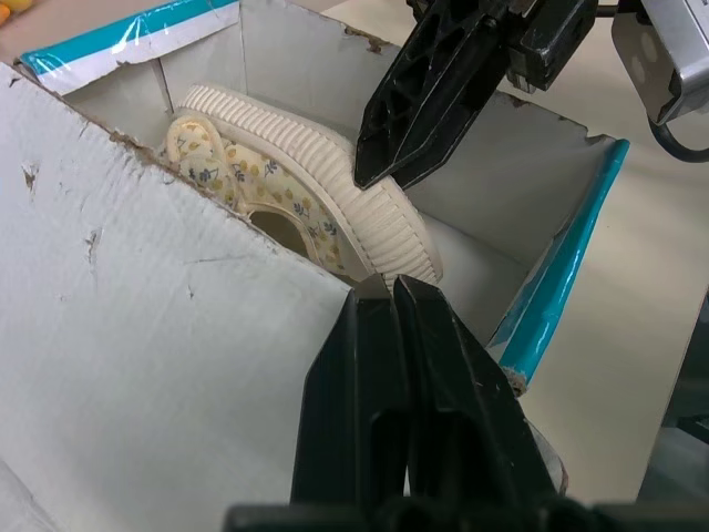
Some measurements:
A string stretched from the spot at (636, 491) to the small cream-white shoe near (298, 190) would measure 18.4 cm.
Depth comparison of the spot at (352, 52) and the small cream-white shoe near (298, 190): the farther is the spot at (352, 52).
In this photo, of the spot at (636, 491) and the spot at (36, 289), the one closer to the camera is the spot at (36, 289).
Of the spot at (567, 122) and the spot at (579, 228), the lower depth value goes to the spot at (579, 228).
The range from the camera to the spot at (37, 96) is 12.2 cm.
Between the spot at (579, 228) and the spot at (191, 226), the distance is 10.9 cm.
